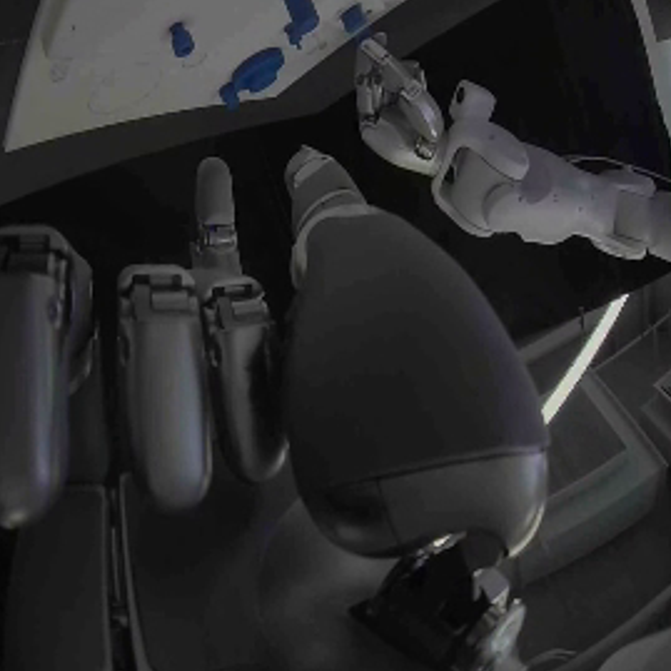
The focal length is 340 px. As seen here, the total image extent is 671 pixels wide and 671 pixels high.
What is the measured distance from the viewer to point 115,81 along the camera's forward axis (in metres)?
0.176

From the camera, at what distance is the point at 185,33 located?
147 millimetres

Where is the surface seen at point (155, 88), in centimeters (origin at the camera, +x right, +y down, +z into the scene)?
(-15.3, -16.5, 22.4)

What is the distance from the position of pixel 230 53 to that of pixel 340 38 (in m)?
0.180

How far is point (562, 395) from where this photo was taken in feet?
4.892

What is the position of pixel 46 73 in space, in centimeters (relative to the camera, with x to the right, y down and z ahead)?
(-16.9, -11.4, 12.0)

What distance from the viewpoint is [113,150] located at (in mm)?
289

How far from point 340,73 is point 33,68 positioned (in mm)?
520

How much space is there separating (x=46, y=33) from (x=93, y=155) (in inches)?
8.38

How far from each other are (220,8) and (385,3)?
0.786 ft

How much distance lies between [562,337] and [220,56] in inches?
82.77

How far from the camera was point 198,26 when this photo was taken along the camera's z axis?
159 mm

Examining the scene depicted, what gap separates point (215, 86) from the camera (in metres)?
0.292

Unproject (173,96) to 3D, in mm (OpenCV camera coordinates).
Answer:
(-155, -179, 258)

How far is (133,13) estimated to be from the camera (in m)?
0.113

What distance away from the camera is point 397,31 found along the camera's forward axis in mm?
451

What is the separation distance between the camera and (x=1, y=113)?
0.123m
